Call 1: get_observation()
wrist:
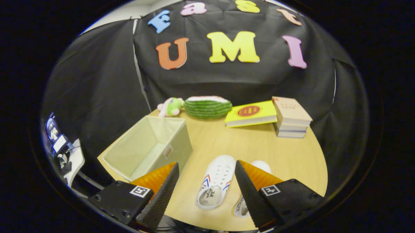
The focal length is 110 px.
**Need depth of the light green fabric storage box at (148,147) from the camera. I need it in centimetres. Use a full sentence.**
Seen from the camera, the light green fabric storage box at (148,147) lies at a depth of 43.6cm.

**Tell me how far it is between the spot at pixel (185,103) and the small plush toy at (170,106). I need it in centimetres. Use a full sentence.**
The distance of the spot at pixel (185,103) from the small plush toy at (170,106) is about 10.1cm.

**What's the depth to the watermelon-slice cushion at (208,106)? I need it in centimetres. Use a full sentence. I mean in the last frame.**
The range from the camera to the watermelon-slice cushion at (208,106) is 59.8cm.

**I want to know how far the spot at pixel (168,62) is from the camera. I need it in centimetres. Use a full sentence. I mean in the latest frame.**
The spot at pixel (168,62) is at a depth of 78.3cm.

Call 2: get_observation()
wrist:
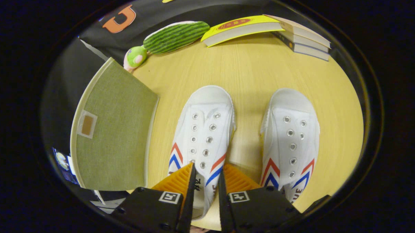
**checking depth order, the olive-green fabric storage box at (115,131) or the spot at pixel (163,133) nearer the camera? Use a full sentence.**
Measured from the camera, the closer of the olive-green fabric storage box at (115,131) and the spot at pixel (163,133) is the olive-green fabric storage box at (115,131).

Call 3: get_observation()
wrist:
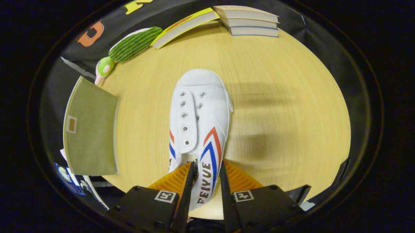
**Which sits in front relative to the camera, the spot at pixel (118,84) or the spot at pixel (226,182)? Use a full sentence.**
In the depth comparison of the spot at pixel (118,84) and the spot at pixel (226,182), the closer one is the spot at pixel (226,182).

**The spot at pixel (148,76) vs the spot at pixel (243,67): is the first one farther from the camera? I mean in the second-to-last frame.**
Yes

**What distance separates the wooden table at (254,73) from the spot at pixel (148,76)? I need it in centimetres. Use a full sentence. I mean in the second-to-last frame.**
The straight-line distance between the wooden table at (254,73) and the spot at pixel (148,76) is 38.6cm.

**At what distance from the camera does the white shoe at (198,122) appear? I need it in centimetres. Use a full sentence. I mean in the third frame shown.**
Seen from the camera, the white shoe at (198,122) lies at a depth of 13.1cm.

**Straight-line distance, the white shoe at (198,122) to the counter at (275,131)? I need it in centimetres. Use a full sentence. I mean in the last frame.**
distance from the white shoe at (198,122) to the counter at (275,131) is roughly 11.0cm

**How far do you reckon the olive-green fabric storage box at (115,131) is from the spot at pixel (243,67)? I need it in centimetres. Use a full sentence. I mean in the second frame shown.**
The distance separating the olive-green fabric storage box at (115,131) and the spot at pixel (243,67) is roughly 29.6cm.

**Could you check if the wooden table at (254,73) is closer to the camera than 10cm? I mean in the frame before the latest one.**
No

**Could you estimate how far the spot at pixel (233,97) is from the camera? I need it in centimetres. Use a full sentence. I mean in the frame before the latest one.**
The spot at pixel (233,97) appears at a camera distance of 19.1cm.

